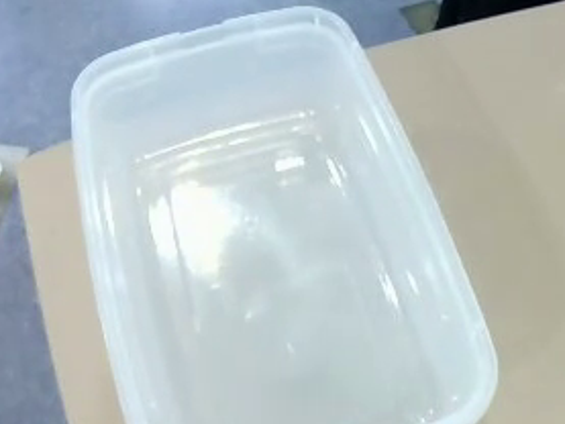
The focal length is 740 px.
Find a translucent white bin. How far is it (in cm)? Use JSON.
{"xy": [298, 339], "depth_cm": 52.8}
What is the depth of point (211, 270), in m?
0.55
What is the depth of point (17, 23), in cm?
182.5
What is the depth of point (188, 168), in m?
0.58
